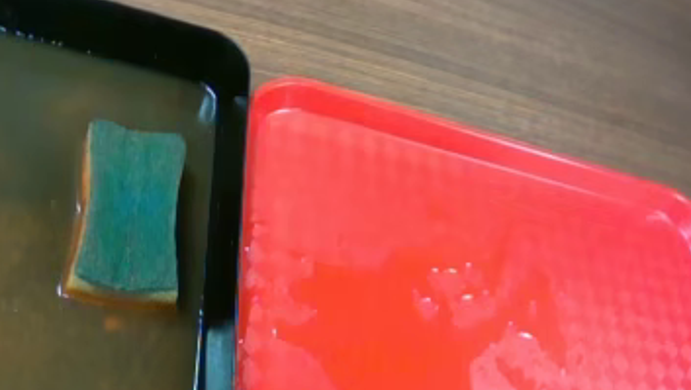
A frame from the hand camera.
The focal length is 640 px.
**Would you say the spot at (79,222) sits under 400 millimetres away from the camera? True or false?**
true

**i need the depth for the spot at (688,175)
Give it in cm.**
about 61.2 centimetres

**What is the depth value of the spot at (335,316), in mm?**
about 371 millimetres

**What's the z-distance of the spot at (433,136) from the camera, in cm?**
about 46.7 centimetres

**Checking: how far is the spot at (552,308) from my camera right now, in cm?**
about 45.6 centimetres

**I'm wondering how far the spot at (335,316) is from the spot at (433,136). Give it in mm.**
about 161 millimetres

